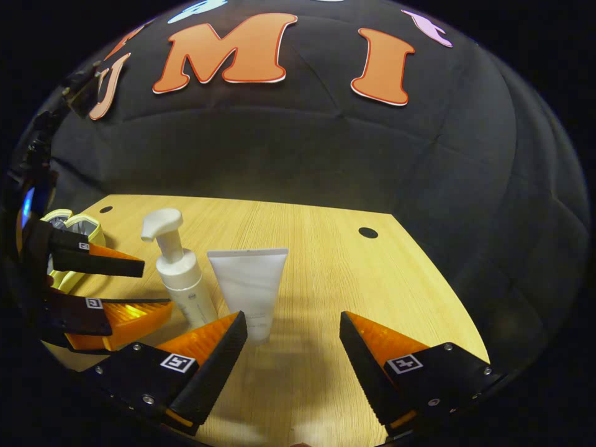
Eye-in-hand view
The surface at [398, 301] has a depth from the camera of 27.6 cm.
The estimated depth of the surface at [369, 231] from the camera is 47.3 cm.
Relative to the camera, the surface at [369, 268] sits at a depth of 34.8 cm.
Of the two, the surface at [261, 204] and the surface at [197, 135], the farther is the surface at [261, 204].
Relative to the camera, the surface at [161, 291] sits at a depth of 24.3 cm.
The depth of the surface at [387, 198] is 54.3 cm.
